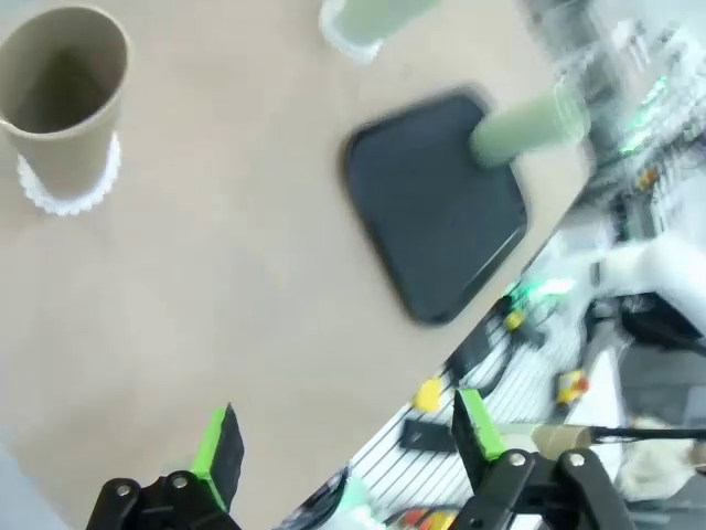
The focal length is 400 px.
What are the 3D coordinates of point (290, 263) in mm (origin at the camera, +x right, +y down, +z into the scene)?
(-61, -8, 392)

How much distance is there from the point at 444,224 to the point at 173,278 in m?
0.349

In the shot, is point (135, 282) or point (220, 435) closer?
point (220, 435)

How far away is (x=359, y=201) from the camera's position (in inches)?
17.34

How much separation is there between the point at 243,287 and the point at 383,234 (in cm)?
17.8

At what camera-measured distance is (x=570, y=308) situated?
35.07 inches

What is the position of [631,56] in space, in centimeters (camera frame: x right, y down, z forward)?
(177.2, -135.9, 182.7)

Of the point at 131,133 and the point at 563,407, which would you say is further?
the point at 563,407

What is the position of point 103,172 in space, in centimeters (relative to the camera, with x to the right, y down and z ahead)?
(-19.4, -7.6, 26.3)

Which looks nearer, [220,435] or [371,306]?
[220,435]

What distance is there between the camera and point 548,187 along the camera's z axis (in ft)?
2.392

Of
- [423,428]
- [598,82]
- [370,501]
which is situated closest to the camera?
[370,501]

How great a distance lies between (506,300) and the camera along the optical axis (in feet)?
2.636

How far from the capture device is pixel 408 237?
0.484 metres

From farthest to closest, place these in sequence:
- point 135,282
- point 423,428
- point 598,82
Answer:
1. point 598,82
2. point 423,428
3. point 135,282

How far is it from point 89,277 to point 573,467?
0.341 metres

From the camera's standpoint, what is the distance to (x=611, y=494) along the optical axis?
7.4 cm

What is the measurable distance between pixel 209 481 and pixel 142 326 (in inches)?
10.01

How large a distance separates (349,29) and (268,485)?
51.7cm

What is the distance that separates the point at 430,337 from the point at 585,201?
221.5 cm

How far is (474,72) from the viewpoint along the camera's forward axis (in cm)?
61.9

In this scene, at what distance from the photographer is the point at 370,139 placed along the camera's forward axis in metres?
0.462

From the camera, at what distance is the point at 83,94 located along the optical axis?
0.228 m
